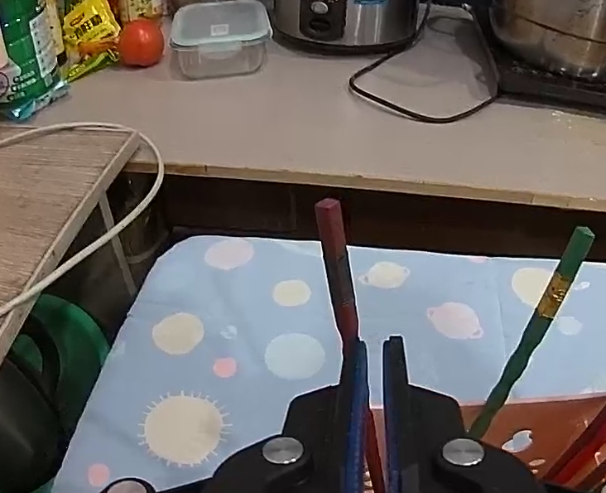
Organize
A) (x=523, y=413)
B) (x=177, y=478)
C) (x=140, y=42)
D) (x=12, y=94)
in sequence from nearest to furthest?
(x=523, y=413), (x=177, y=478), (x=12, y=94), (x=140, y=42)

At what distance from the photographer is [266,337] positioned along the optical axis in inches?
16.87

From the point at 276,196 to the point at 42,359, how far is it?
0.384 meters

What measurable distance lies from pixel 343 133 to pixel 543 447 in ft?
1.442

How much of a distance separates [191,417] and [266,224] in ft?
1.272

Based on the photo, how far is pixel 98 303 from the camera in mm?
697

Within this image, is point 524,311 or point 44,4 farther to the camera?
point 44,4

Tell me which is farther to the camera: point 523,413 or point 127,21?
point 127,21

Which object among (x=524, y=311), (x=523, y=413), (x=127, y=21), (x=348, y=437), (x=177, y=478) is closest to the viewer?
(x=348, y=437)

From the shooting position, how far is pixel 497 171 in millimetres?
537

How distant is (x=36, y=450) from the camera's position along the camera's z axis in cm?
54.2

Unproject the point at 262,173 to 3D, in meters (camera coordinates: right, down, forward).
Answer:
(-0.044, -0.078, 0.544)

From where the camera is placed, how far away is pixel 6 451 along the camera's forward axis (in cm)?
48.8

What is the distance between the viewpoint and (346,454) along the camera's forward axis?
0.271 feet

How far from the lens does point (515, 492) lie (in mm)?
64

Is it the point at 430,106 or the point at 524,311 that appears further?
the point at 430,106

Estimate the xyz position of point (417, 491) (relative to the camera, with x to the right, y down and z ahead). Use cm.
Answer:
(1.7, 3.9, 7.3)

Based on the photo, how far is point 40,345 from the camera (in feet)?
1.932

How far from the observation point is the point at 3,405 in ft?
1.617

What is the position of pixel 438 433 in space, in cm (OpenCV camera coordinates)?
(2.4, 3.4, 8.6)

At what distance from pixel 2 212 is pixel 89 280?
243 millimetres

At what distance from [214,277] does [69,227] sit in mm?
146

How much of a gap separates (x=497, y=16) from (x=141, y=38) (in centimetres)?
55.0
